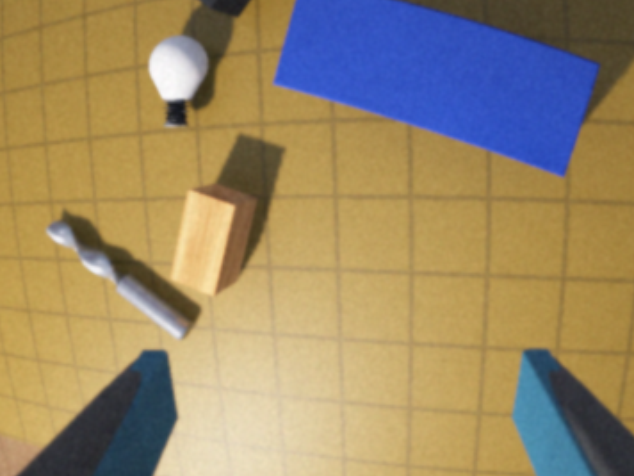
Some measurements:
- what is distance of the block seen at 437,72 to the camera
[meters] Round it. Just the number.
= 0.19
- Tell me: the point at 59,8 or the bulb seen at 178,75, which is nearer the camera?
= bulb seen at 178,75
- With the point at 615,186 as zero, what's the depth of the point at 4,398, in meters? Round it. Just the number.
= 0.15
